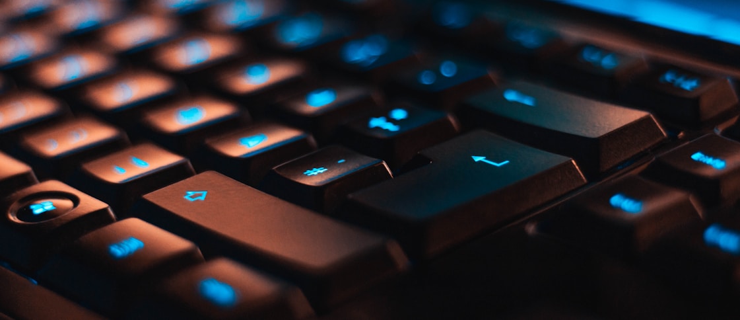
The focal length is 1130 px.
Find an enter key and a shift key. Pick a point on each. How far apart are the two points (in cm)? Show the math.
Enter key: at (463, 192), depth ≈ 16.4 cm
Shift key: at (274, 235), depth ≈ 15.9 cm
Difference in the image plane ≈ 2.8 cm
Depth difference = 16.4 - 15.9 = 0.5 cm
Straight-line distance = √(difference in the image plane² + depth difference²) = √(2.8² + 0.5²) = 2.8 cm
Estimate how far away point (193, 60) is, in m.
0.23
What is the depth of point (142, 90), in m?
0.21
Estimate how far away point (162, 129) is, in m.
0.20
